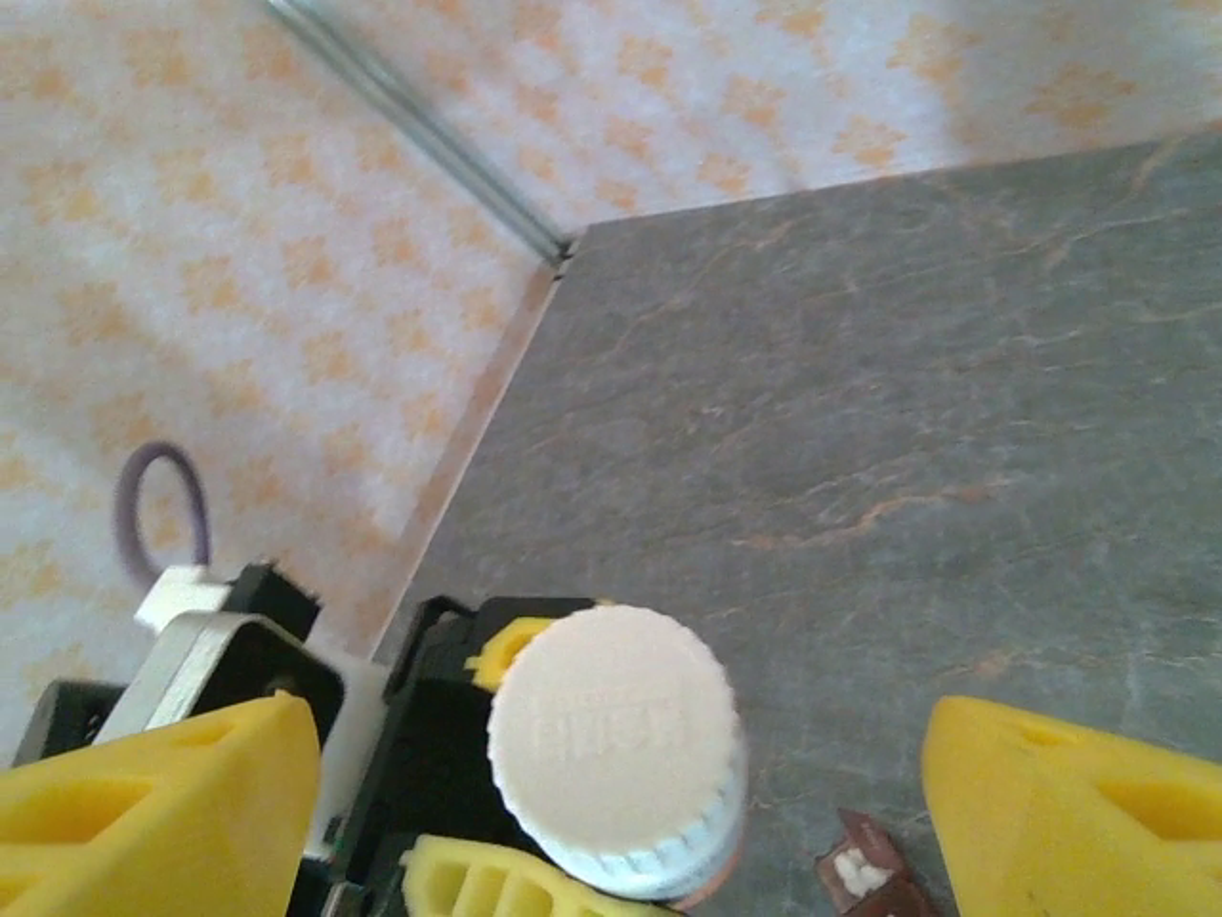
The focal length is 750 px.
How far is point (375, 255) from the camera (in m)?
0.778
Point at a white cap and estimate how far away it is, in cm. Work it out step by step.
Pixel: (617, 753)
Edges: (489, 752), (745, 752)
Apparent size = 745 − 489 = 256 px
Physical size ≈ 4.1 cm
Depth = focal length × physical size ÷ apparent size = 750 × 4.1 ÷ 256 = 12.0 cm
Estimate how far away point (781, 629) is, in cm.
46.9
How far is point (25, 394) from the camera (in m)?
0.595
